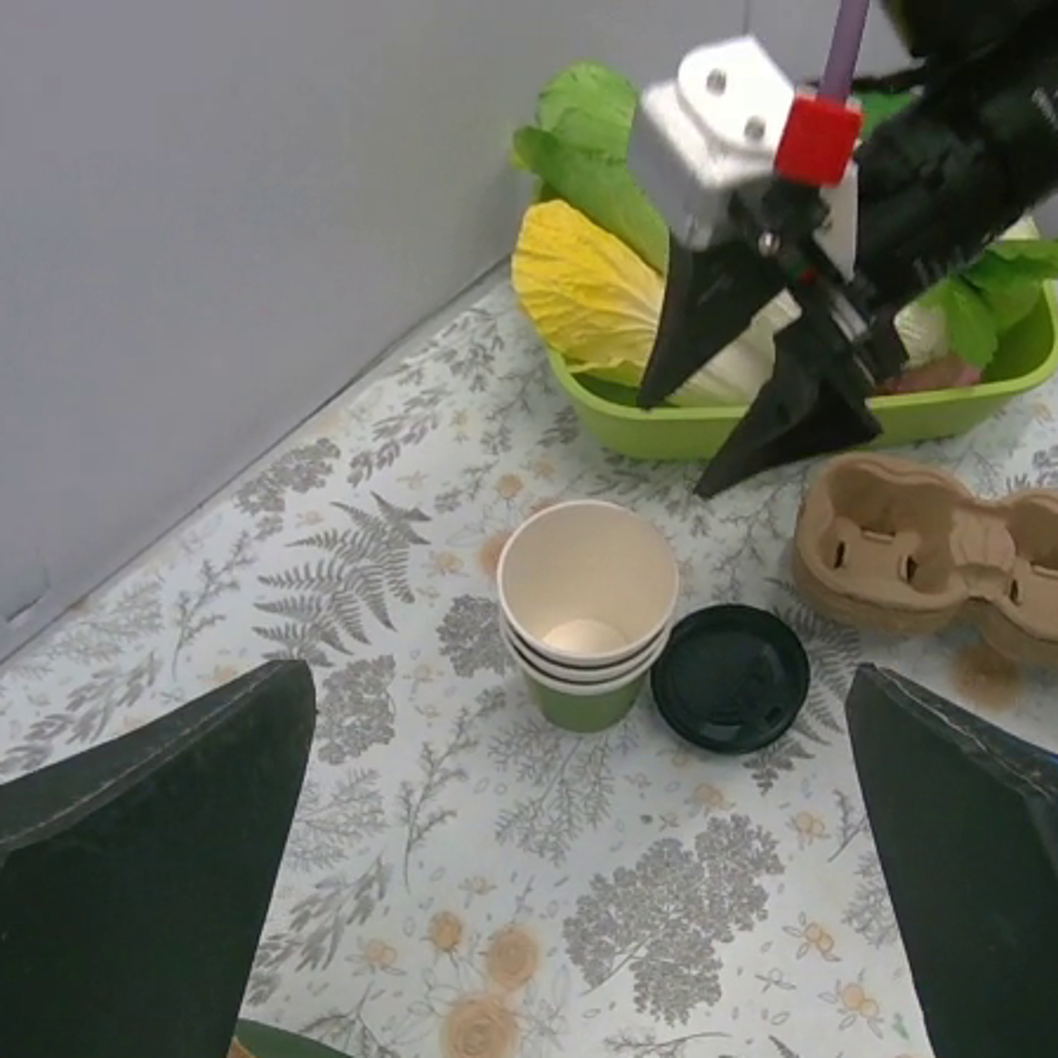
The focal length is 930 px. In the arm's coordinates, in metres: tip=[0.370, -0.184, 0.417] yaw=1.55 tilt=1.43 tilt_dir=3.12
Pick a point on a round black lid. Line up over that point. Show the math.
Round black lid: at (731, 677)
Where the gripper would land: (578, 1003)
Error right in the picture ≈ 0.092 m
Error up in the picture ≈ 0.181 m
Picture right, in the arm's axes = (cos(yaw), sin(yaw)) = (cos(1.55), sin(1.55)) = (0.021, 1.000)
Picture up, in the arm's axes = (-sin(yaw), cos(yaw)) = (-1.000, 0.021)
Move = error right × picture right + error up × picture up = 0.092 × (0.021, 1.000) + 0.181 × (-1.000, 0.021) = (-0.179, 0.096) m
Target = tip + move = (0.370, -0.184) + (-0.179, 0.096) = (0.191, -0.088) m
Length of the move = √((-0.179)² + 0.096²) = 0.203 m
Lined up already (within 0.02 m)? 0.203 ≥ 0.02, so no
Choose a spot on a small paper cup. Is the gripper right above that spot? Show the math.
Small paper cup: at (590, 578)
Where the gripper would land: (578, 1003)
Error right in the picture ≈ 0.005 m
Error up in the picture ≈ 0.199 m
Picture right, in the arm's axes = (cos(yaw), sin(yaw)) = (cos(1.55), sin(1.55)) = (0.021, 1.000)
Picture up, in the arm's axes = (-sin(yaw), cos(yaw)) = (-1.000, 0.021)
Move = error right × picture right + error up × picture up = 0.005 × (0.021, 1.000) + 0.199 × (-1.000, 0.021) = (-0.199, 0.009) m
Target = tip + move = (0.370, -0.184) + (-0.199, 0.009) = (0.171, -0.175) m
Length of the move = √((-0.199)² + 0.009²) = 0.199 m
Lined up (within 0.02 m)? 0.199 ≥ 0.02, so no
